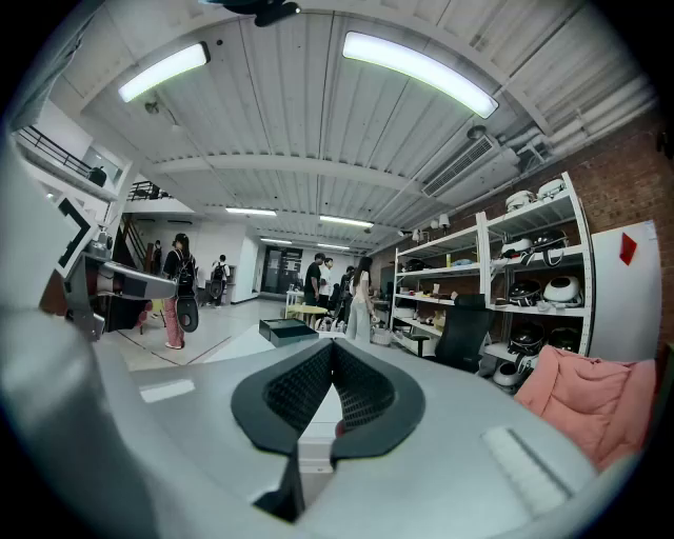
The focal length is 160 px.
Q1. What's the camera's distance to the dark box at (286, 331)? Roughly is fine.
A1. 0.8 m

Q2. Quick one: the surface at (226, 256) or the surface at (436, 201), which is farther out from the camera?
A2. The surface at (226, 256)

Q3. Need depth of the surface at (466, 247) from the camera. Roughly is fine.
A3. 2.1 m

